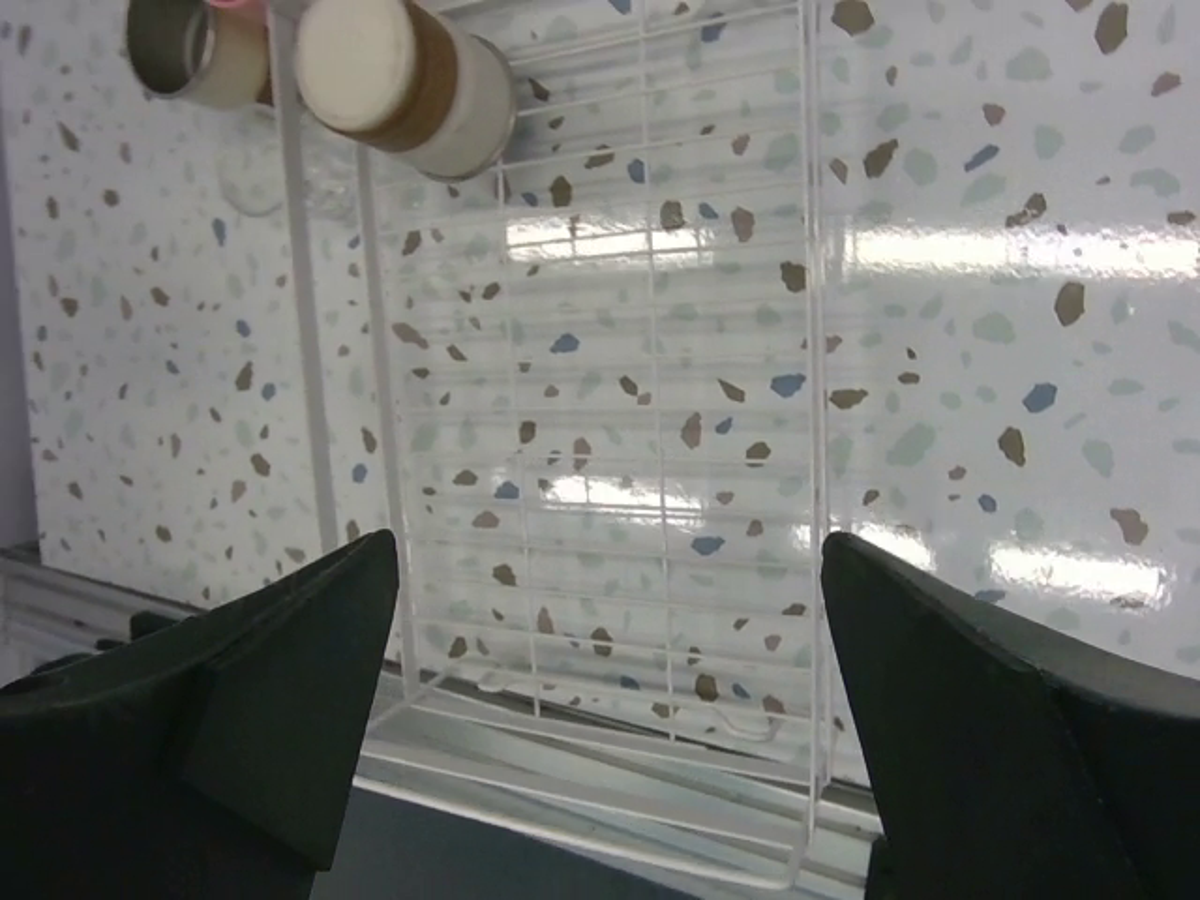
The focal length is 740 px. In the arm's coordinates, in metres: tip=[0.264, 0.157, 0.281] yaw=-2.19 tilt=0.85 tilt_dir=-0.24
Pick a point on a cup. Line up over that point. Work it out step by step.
Cup: at (389, 74)
Spot straight below the gripper: (811, 446)
Offset right in the picture: about -0.162 m
Offset up in the picture: about 0.167 m
Picture right, in the arm's axes = (cos(yaw), sin(yaw)) = (cos(-2.19), sin(-2.19)) = (-0.580, -0.814)
Picture up, in the arm's axes = (-sin(yaw), cos(yaw)) = (0.814, -0.580)
Move = offset right * picture right + offset up * picture up = -0.162 * (-0.580, -0.814) + 0.167 * (0.814, -0.580) = (0.230, 0.035) m
New position = tip + move = (0.264, 0.157) + (0.230, 0.035) = (0.494, 0.192) m
Length of the move = sqrt(0.230^2 + 0.035^2) = 0.233 m
Already lined up (within 0.02 m)? 0.233 >= 0.02, so no
